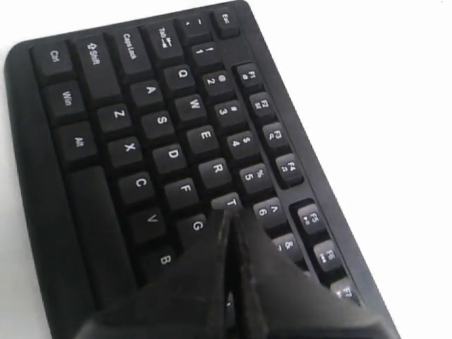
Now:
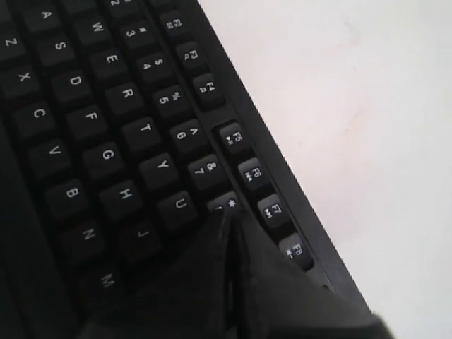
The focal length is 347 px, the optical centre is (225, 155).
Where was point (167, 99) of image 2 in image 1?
[251, 176]
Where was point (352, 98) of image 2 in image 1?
[417, 176]
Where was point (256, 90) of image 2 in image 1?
[325, 161]
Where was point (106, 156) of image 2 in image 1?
[197, 228]
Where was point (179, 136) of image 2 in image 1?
[261, 214]
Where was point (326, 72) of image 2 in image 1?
[393, 148]
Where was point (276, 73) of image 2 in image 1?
[345, 146]
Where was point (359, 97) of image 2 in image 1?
[423, 175]
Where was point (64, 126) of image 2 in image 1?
[161, 195]
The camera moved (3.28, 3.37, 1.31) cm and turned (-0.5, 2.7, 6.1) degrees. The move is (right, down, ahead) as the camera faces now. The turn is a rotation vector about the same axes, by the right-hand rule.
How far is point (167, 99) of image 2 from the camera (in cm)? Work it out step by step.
Same point in image 1: (251, 176)
Lens distortion: small
Corrected for the turn = (251, 176) rotated by (0.5, -2.7, -6.1) degrees = (237, 171)
Disparity in y = 171 - 99 = 72 px
Pixels from centre = 171 - 155 = 16 px
Depth = (focal length * move down - pixels from centre * move ahead) / disparity = (347 * 3.37 - 16 * 1.31) / 72 = (1169.39 - 20.96) / 72 = 1148.43 / 72 = 16.0 cm
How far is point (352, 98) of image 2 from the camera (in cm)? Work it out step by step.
Same point in image 1: (417, 176)
Lens distortion: small
Corrected for the turn = (417, 176) rotated by (0.5, -2.7, -6.1) degrees = (397, 153)
Disparity in y = 153 - 98 = 55 px
Pixels from centre = 153 - 155 = -2 px
Depth = (focal length * move down - pixels from centre * move ahead) / disparity = (347 * 3.37 - (-2) * 1.31) / 55 = (1169.39 - (-2.62)) / 55 = 1172.01 / 55 = 21.3 cm
